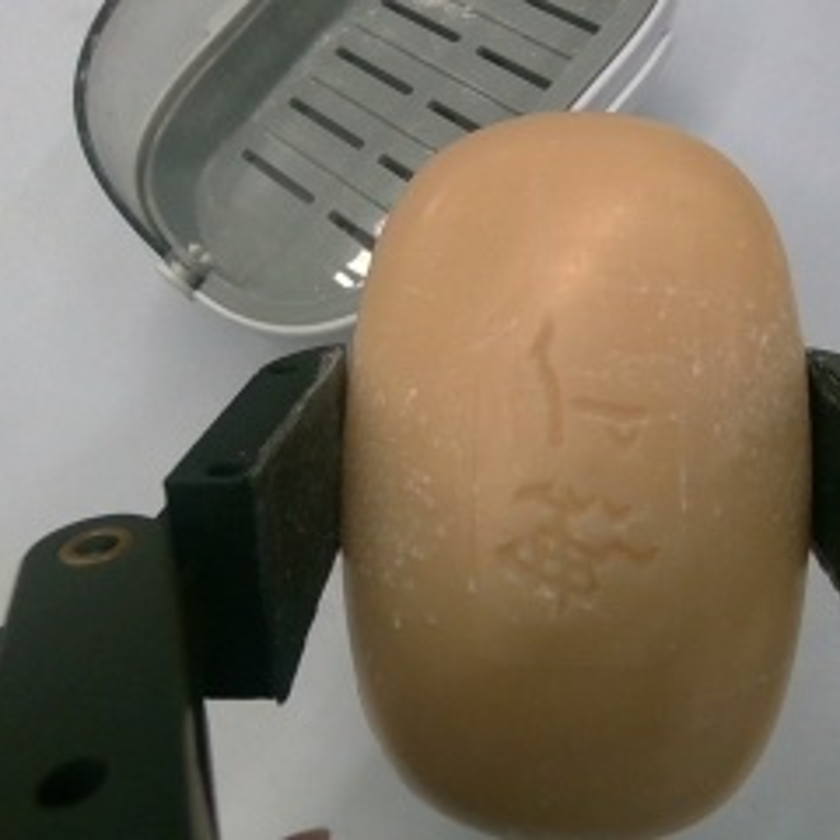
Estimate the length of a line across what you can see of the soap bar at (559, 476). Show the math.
Physical span ~ 5.4 cm
Opposite edges: (344, 476), (806, 476)
Span in pixels = 806 - 344 = 462 px
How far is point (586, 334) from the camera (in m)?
0.078
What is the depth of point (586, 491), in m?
0.077
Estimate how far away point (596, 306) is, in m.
0.079
